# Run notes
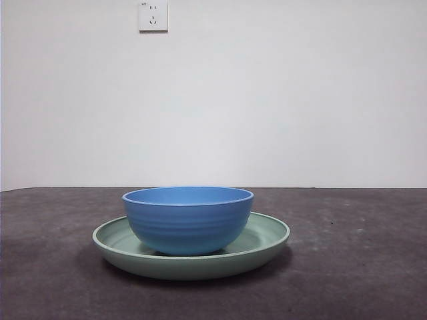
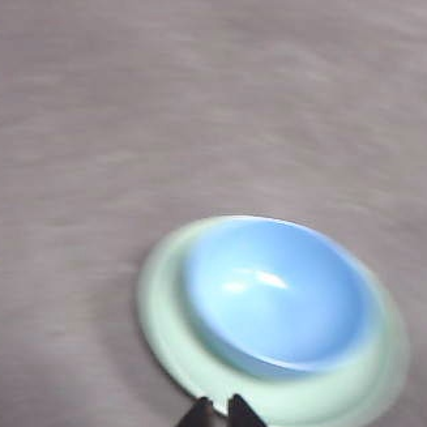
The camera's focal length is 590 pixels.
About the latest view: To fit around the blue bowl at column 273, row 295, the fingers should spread 144 millimetres.
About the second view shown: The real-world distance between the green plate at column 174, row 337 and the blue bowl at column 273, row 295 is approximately 92 millimetres.
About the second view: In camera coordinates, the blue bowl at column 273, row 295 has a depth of 482 millimetres.
